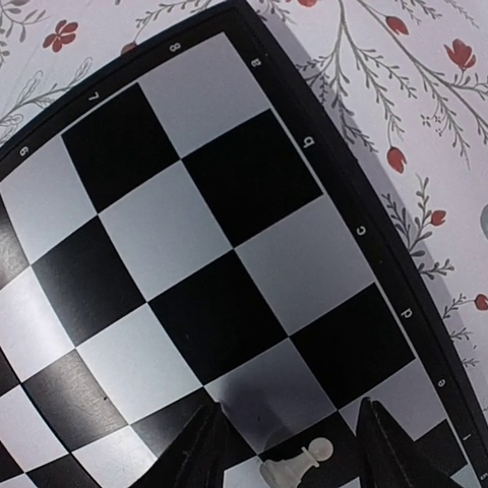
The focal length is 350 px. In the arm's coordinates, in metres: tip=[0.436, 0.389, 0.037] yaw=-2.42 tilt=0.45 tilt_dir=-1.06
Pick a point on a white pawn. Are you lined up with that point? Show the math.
White pawn: at (287, 473)
Where the gripper would land: (286, 404)
Error right in the picture ≈ -0.001 m
Error up in the picture ≈ -0.027 m
Picture right, in the arm's axes = (cos(yaw), sin(yaw)) = (cos(-2.42), sin(-2.42)) = (-0.751, -0.661)
Picture up, in the arm's axes = (-sin(yaw), cos(yaw)) = (0.661, -0.751)
Move = error right × picture right + error up × picture up = -0.001 × (-0.751, -0.661) + (-0.027) × (0.661, -0.751) = (-0.017, 0.021) m
Goal = tip + move = (0.436, 0.389) + (-0.017, 0.021) = (0.419, 0.410) m
Distance to move = √((-0.017)² + 0.021²) = 0.027 m
Lined up (within 0.02 m)? 0.027 ≥ 0.02, so no
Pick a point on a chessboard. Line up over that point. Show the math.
Chessboard: at (174, 249)
Where the gripper would land: (286, 404)
Error right in the picture ≈ -0.032 m
Error up in the picture ≈ 0.050 m
Picture right, in the arm's axes = (cos(yaw), sin(yaw)) = (cos(-2.42), sin(-2.42)) = (-0.751, -0.661)
Picture up, in the arm's axes = (-sin(yaw), cos(yaw)) = (0.661, -0.751)
Move = error right × picture right + error up × picture up = -0.032 × (-0.751, -0.661) + 0.050 × (0.661, -0.751) = (0.057, -0.016) m
Goal = tip + move = (0.436, 0.389) + (0.057, -0.016) = (0.493, 0.373) m
Distance to move = √(0.057² + (-0.016)²) = 0.059 m
Lined up to begin with (within 0.02 m)? 0.059 ≥ 0.02, so no
